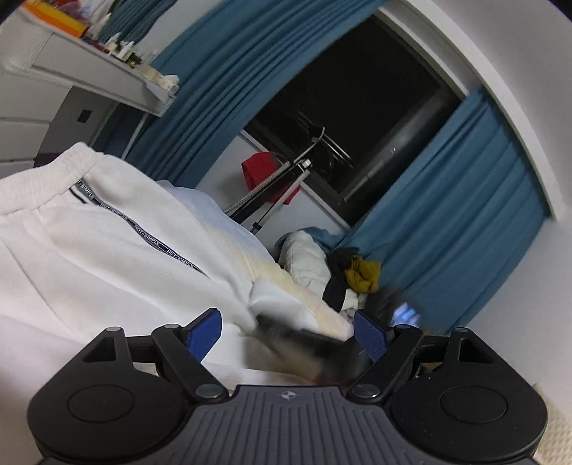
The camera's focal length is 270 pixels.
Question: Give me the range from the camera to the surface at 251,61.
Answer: Approx. 4.9 ft.

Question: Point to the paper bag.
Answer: Can't see any paper bag.

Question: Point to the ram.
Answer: Ram not visible.

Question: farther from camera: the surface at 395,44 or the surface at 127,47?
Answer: The surface at 395,44.

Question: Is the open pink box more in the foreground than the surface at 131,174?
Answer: Open pink box not visible.

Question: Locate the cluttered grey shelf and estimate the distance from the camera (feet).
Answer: 89,75, 2.3 ft

